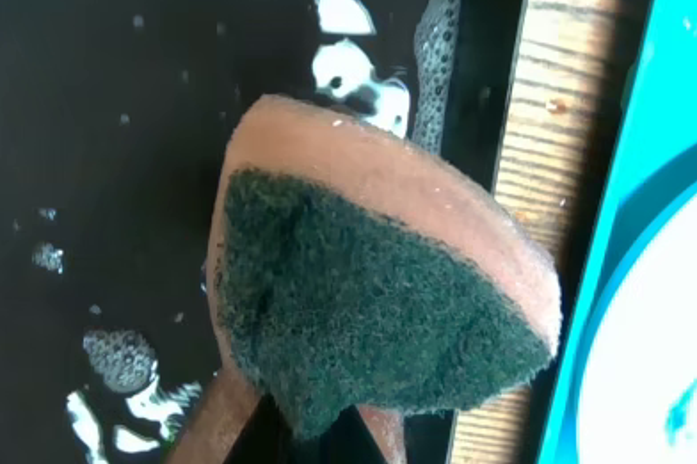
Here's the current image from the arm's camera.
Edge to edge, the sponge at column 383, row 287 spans 50 millimetres.
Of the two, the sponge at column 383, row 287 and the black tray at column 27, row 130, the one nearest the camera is the sponge.
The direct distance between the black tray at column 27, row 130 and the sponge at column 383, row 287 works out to 135 millimetres.
